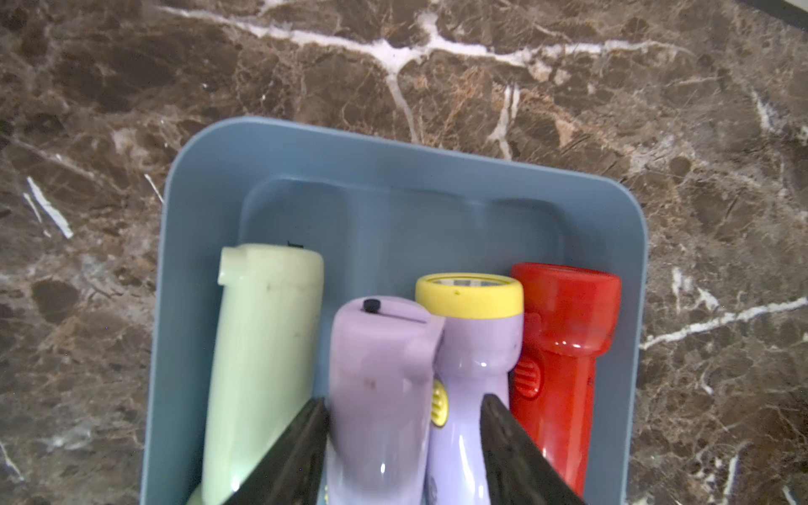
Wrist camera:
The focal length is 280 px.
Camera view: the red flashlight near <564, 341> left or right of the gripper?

Right

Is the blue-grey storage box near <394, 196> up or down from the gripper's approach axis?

Up

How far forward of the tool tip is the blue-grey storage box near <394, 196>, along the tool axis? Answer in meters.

0.075 m

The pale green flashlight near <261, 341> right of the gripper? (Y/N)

N

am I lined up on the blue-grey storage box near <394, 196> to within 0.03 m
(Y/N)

N

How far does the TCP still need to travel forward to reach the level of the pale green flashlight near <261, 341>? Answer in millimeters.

11 mm

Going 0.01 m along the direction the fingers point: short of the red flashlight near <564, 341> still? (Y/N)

Y

